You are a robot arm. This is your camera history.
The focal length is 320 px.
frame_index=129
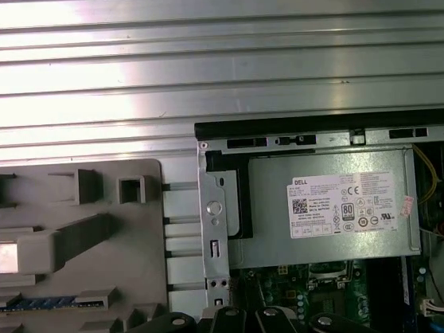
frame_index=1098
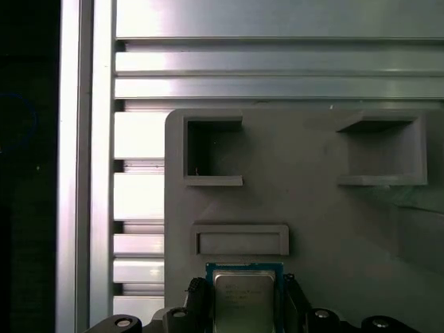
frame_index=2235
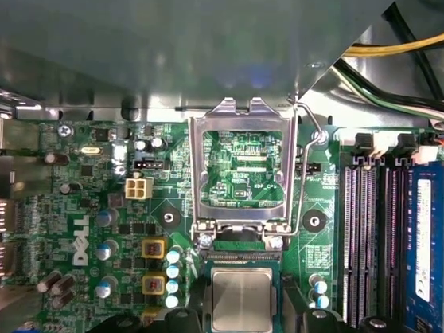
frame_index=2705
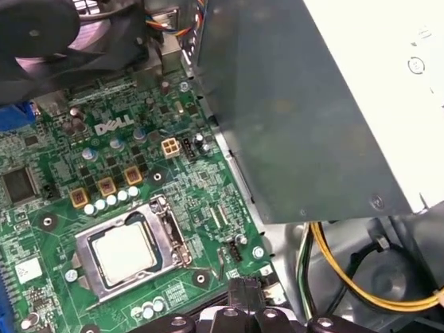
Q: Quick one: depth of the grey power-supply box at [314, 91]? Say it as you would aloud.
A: one hundred twelve millimetres
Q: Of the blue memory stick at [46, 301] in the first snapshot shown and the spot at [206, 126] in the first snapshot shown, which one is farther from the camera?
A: the blue memory stick at [46, 301] in the first snapshot shown
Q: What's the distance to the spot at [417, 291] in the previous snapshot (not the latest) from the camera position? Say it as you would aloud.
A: one hundred forty-two millimetres
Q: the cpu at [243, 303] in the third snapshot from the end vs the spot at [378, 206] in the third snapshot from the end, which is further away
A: the spot at [378, 206] in the third snapshot from the end
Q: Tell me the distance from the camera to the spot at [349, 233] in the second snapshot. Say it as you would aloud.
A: one hundred ninety-six millimetres
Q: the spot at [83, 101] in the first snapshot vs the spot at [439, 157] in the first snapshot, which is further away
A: the spot at [83, 101] in the first snapshot
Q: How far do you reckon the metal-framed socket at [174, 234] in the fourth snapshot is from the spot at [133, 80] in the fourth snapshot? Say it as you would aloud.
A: one hundred sixteen millimetres
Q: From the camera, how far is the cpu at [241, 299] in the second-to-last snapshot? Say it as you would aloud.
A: one hundred fifty-four millimetres
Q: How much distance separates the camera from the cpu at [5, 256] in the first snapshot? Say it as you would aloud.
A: three hundred fifty-five millimetres
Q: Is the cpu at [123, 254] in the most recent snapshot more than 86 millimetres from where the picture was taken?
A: yep
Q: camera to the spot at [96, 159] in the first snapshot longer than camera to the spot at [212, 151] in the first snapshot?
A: yep
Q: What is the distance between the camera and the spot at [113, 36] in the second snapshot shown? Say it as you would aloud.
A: two hundred thirteen millimetres
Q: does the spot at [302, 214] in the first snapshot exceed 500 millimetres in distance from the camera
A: nope
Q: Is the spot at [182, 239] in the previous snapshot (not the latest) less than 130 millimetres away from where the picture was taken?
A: nope
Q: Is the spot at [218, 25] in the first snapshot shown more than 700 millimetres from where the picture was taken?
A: nope
